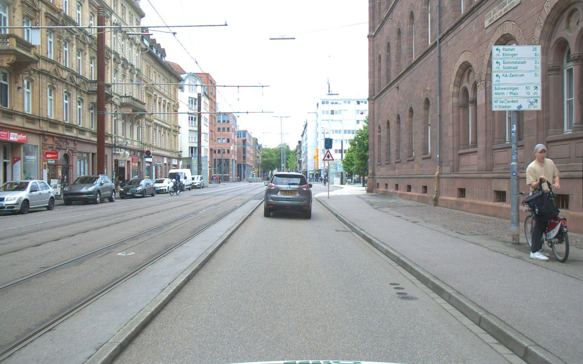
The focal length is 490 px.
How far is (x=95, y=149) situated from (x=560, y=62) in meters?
37.4

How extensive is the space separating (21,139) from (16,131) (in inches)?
32.8

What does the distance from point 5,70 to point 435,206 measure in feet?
85.2

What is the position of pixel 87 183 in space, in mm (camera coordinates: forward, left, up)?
(28978, 12341, -219)

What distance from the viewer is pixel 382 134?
36030 mm

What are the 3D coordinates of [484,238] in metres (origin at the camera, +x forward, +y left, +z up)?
(10.40, -3.99, -1.20)

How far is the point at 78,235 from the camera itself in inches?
436

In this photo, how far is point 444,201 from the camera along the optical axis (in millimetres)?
21366

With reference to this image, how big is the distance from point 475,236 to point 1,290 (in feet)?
29.4

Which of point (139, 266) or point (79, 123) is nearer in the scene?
point (139, 266)

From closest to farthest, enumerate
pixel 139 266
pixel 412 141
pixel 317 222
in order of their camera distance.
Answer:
pixel 139 266 < pixel 317 222 < pixel 412 141

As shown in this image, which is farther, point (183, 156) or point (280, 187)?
point (183, 156)

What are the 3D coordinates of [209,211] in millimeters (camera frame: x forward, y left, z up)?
(18366, 3242, -1165)

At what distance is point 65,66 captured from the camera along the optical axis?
35.7m

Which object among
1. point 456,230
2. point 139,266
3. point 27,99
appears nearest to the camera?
point 139,266

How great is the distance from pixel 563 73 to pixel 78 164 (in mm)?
34858

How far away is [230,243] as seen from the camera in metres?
10.5

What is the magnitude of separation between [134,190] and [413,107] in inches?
846

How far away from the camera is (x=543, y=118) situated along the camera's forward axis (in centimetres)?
1367

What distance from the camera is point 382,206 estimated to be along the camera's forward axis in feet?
71.1

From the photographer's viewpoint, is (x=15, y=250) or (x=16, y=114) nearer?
(x=15, y=250)

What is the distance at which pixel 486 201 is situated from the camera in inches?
663

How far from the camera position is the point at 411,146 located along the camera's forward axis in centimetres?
2838
